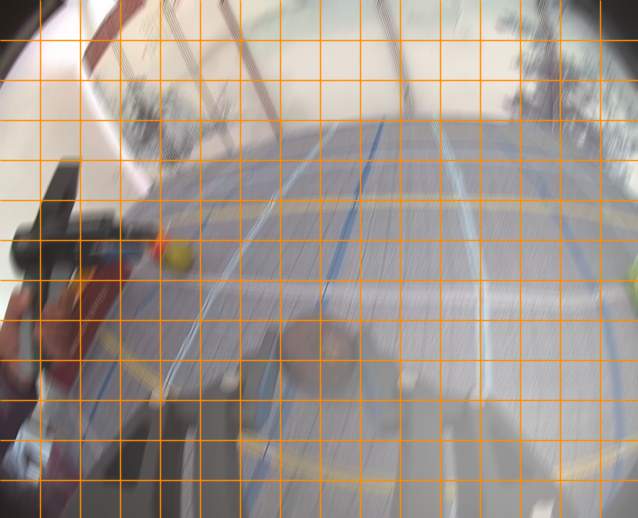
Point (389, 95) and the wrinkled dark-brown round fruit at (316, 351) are 0.83 metres apart.
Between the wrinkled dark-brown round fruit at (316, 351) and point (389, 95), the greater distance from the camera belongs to point (389, 95).
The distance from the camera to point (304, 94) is 0.70 metres.
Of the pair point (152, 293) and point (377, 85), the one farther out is point (377, 85).
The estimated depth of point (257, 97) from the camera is 0.76 metres.
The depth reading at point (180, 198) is 0.47 metres.
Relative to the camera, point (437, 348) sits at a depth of 0.12 metres.
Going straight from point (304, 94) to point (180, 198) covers 0.57 metres.
